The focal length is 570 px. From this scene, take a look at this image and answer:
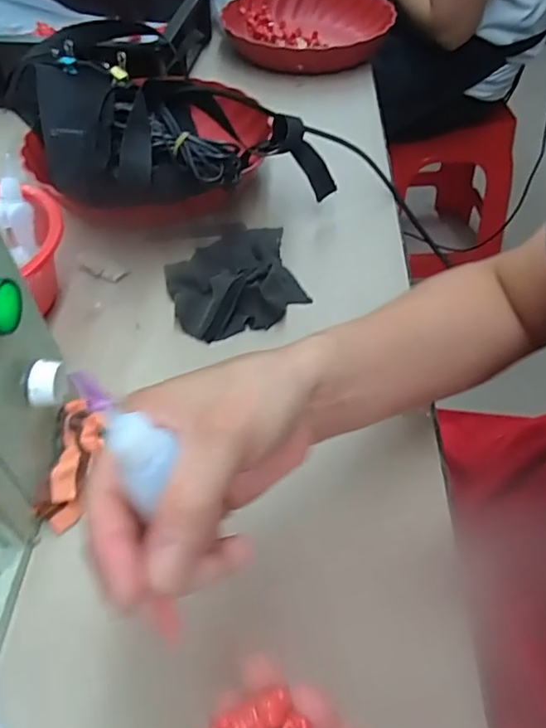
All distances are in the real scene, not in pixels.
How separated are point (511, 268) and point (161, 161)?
27.1cm

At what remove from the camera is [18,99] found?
54.1cm

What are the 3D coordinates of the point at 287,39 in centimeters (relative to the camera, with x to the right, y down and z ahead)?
(2.0, -43.1, 70.6)

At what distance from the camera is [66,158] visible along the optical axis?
1.634ft

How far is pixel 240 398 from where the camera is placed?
22.8 cm

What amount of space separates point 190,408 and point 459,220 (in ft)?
5.013

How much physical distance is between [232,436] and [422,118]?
97.3 cm

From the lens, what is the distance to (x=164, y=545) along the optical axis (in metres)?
0.206

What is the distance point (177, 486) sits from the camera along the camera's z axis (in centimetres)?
20.7

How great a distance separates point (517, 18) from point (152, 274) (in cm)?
80.7

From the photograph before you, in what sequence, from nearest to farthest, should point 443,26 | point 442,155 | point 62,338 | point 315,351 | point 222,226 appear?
point 315,351 < point 62,338 < point 222,226 < point 443,26 < point 442,155

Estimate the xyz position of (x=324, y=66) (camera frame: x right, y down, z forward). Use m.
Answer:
(0.068, -0.392, 0.705)

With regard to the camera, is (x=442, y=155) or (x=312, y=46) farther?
(x=442, y=155)

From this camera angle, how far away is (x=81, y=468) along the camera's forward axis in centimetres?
35.9

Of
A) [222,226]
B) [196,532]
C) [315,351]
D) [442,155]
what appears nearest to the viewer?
[196,532]

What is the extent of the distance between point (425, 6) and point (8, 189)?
0.785m

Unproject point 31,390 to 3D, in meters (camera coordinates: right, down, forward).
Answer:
(-0.132, 0.013, 0.319)

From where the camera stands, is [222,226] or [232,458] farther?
[222,226]

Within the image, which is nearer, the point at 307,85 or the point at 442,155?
the point at 307,85

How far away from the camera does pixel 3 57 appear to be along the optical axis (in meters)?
0.616

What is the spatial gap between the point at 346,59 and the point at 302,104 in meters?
0.081

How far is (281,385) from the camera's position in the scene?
24.2cm

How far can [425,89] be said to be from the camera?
3.109 feet
